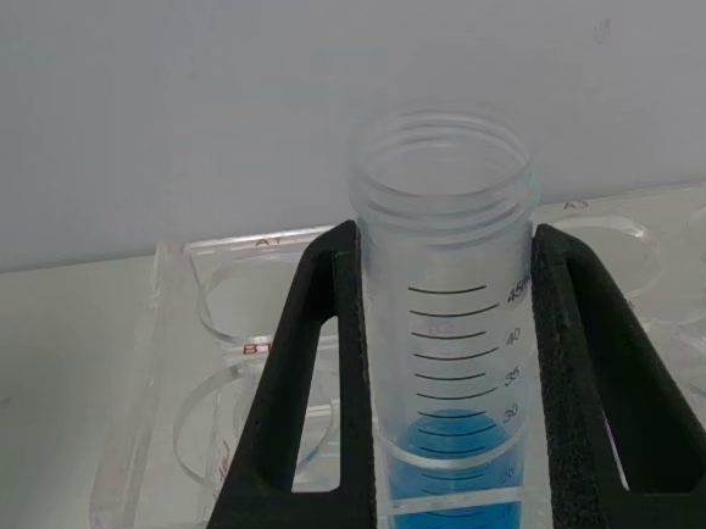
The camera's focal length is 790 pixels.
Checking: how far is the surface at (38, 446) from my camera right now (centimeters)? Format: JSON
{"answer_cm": 26.5}
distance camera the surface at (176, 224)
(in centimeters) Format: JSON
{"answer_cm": 30.6}
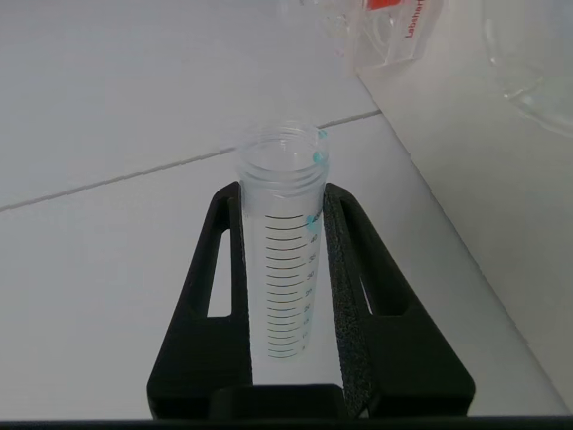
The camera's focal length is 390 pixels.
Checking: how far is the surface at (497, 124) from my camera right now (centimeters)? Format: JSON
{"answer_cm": 31.2}
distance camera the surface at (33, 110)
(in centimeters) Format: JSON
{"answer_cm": 43.0}
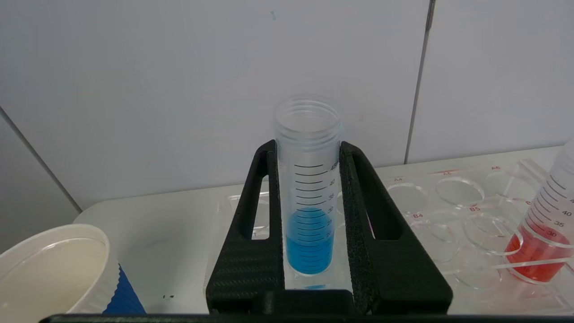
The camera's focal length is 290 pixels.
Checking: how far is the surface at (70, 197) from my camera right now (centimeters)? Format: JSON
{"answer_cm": 34.4}
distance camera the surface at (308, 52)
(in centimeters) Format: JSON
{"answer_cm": 25.3}
